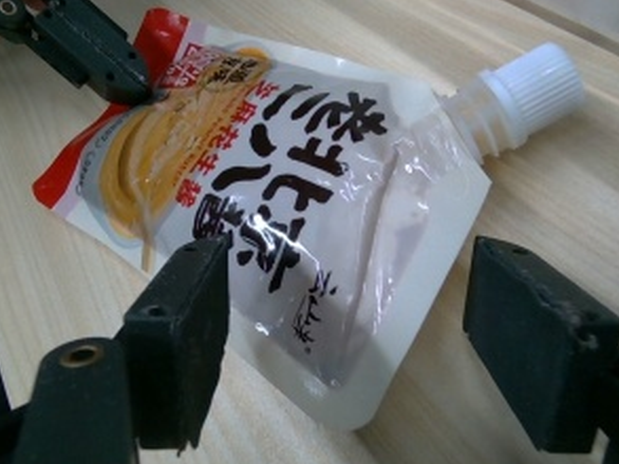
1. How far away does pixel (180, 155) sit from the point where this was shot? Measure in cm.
13.8 centimetres
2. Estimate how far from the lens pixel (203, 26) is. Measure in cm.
18.2 centimetres
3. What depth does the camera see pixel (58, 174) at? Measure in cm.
17.0 centimetres
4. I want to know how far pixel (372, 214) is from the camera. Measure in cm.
10.7 centimetres
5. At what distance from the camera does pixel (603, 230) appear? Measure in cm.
10.5 centimetres
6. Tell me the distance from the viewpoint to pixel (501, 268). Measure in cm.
7.9 centimetres
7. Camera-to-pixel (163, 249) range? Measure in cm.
13.3 centimetres
